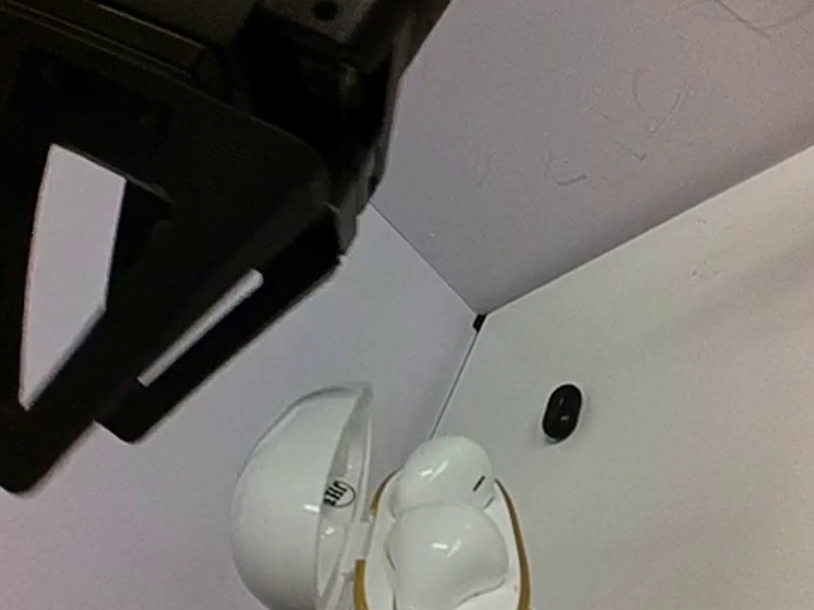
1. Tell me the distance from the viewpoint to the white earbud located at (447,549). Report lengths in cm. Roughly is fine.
6 centimetres.
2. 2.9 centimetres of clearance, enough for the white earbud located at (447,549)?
Yes.
